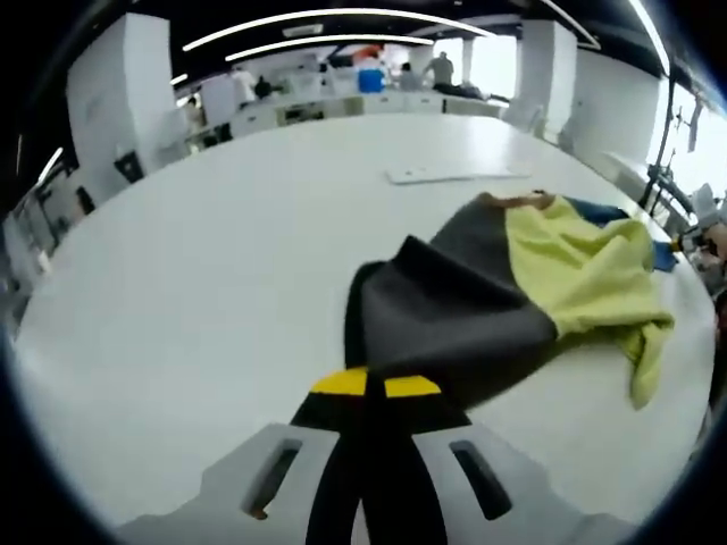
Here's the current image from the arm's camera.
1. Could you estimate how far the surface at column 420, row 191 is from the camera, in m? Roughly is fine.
0.30
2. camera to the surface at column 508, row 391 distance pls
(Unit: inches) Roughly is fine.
5
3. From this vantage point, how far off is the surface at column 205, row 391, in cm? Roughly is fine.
12
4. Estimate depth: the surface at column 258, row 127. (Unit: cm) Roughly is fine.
163
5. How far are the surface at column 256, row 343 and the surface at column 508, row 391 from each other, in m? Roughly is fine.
0.17
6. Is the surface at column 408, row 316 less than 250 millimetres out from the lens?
yes
